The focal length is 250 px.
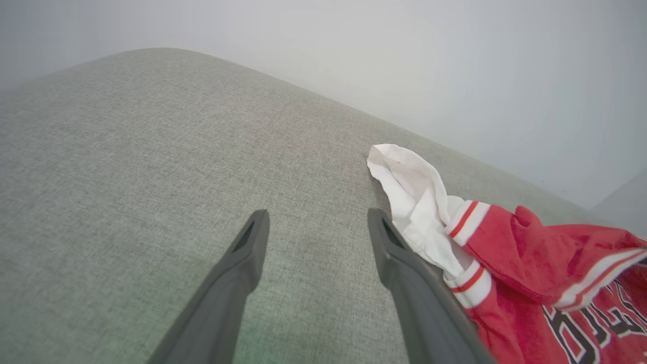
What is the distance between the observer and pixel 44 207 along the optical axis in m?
0.136

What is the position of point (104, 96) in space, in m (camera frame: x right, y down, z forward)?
(-0.206, -0.075, 0.228)

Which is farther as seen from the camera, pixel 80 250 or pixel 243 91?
pixel 243 91

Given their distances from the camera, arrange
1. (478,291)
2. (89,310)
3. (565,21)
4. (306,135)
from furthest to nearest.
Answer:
1. (565,21)
2. (306,135)
3. (478,291)
4. (89,310)

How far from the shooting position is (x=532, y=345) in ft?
0.469

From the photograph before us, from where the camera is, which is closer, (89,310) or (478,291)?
(89,310)

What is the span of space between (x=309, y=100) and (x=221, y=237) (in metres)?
0.228

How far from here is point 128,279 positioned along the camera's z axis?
0.404 ft

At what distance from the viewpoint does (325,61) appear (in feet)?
1.526

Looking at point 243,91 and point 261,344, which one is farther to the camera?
point 243,91

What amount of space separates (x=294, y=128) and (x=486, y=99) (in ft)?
1.322

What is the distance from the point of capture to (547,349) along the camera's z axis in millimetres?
144

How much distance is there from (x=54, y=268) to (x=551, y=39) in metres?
0.640

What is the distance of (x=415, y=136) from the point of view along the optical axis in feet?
1.126

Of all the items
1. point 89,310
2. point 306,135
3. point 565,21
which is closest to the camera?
point 89,310

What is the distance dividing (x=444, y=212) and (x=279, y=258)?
0.118m

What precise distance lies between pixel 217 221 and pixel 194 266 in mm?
30

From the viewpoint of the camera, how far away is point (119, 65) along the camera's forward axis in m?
0.284

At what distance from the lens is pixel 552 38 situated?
0.387 metres

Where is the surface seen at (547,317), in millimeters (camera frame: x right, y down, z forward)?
(163, 102, 170)

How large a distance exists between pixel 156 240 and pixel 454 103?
1.684ft

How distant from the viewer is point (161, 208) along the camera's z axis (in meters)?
0.155

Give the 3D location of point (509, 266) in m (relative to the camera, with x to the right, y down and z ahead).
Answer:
(0.116, 0.057, 0.150)
